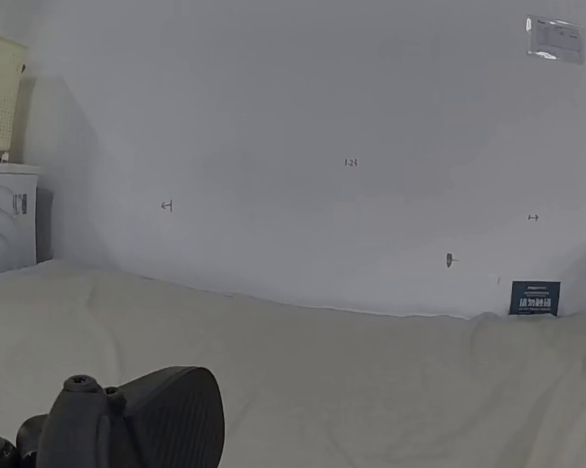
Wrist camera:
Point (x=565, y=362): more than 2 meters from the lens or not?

No.

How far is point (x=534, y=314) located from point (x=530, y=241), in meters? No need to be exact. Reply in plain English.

Measured point to point, point (x=534, y=314) and point (x=530, y=241) are 0.25 meters apart.

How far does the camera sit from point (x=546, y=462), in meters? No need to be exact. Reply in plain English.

The depth of point (x=546, y=462) is 0.39 meters.

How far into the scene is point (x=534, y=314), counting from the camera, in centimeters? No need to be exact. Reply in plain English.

The estimated depth of point (x=534, y=314) from the camera is 108 centimeters.

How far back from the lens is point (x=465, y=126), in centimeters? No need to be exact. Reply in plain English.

The camera sees point (x=465, y=126) at a depth of 109 centimeters.

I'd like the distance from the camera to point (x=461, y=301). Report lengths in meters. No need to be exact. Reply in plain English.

In this image, the depth of point (x=461, y=301) is roughly 1.14 meters.

